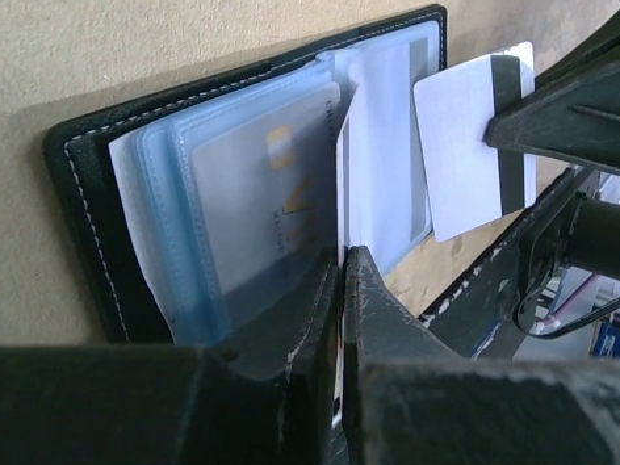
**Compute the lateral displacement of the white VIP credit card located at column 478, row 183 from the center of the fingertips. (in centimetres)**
right by 5.6

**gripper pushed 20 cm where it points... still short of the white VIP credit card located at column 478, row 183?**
nope

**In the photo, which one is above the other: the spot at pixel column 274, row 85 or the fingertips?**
the spot at pixel column 274, row 85

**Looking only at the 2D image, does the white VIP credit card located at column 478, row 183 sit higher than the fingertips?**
yep

